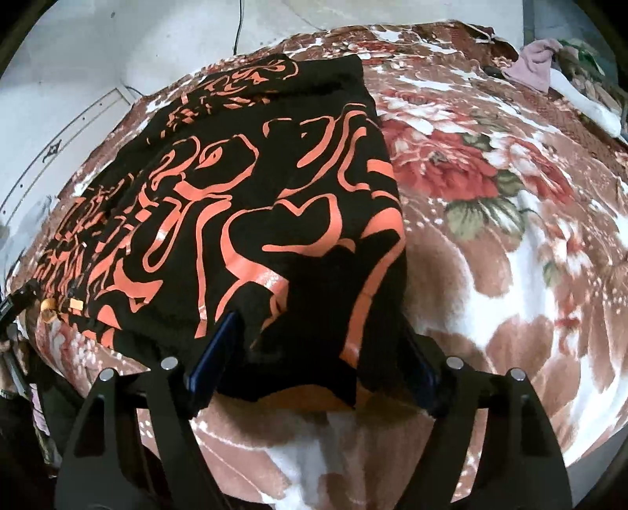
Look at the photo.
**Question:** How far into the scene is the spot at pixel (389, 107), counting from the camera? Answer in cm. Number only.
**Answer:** 27.8

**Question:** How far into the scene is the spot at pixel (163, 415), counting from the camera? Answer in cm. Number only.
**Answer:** 4.6

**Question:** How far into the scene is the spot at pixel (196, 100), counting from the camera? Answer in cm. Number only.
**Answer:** 37.8

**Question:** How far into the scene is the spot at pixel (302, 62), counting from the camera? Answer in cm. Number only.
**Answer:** 37.1

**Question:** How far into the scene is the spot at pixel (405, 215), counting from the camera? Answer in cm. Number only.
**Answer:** 15.9

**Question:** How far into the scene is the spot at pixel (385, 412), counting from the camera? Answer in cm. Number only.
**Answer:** 9.3

